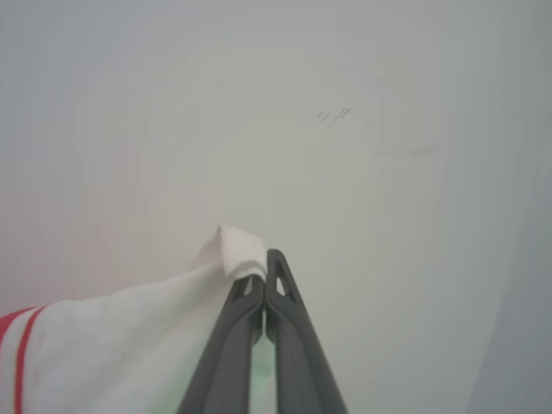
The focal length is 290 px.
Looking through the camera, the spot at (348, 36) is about 32.4 centimetres away.
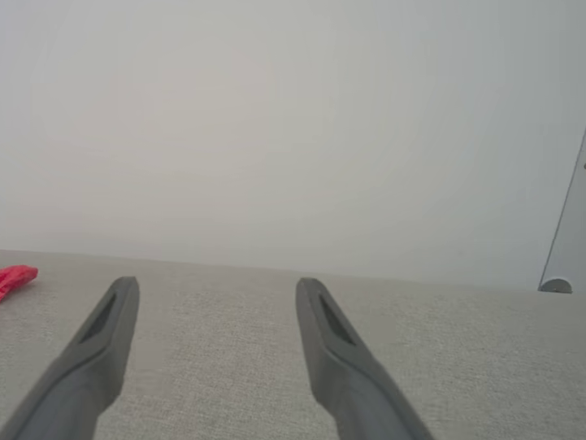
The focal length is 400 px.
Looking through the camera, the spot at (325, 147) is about 58.7 centimetres away.
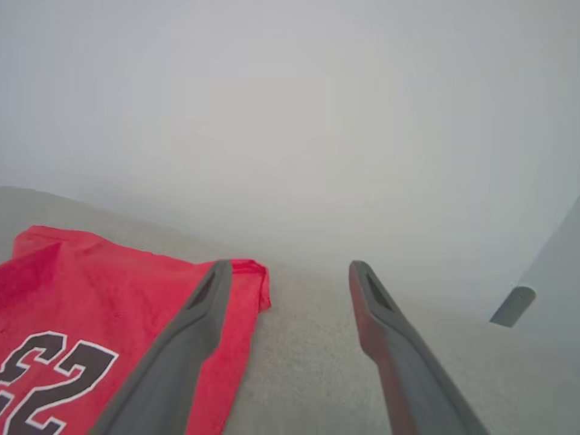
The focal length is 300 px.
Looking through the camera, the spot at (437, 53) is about 33.2 centimetres away.
